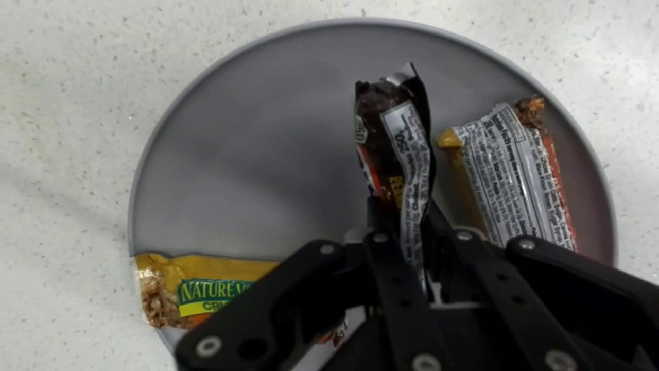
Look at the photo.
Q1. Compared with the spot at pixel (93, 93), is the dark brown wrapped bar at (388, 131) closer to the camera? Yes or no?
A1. yes

